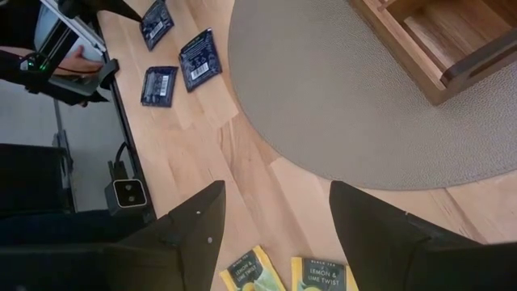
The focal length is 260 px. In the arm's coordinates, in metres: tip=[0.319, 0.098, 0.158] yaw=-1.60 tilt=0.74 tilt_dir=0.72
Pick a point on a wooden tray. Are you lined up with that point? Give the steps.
Wooden tray: pixel (437, 44)
Spot straight below the gripper: (360, 190)
Offset right in the picture ≈ 0.072 m
Offset up in the picture ≈ 0.124 m
Picture right, in the arm's axes = (cos(yaw), sin(yaw)) = (cos(-1.60), sin(-1.60)) = (-0.029, -1.000)
Picture up, in the arm's axes = (-sin(yaw), cos(yaw)) = (1.000, -0.029)
Move = offset right * picture right + offset up * picture up = 0.072 * (-0.029, -1.000) + 0.124 * (1.000, -0.029) = (0.122, -0.076) m
Goal = tip + move = (0.319, 0.098) + (0.122, -0.076) = (0.441, 0.022) m
Length of the move = sqrt(0.122^2 + (-0.076)^2) = 0.144 m
Lined up (within 0.02 m)? 0.144 >= 0.02, so no
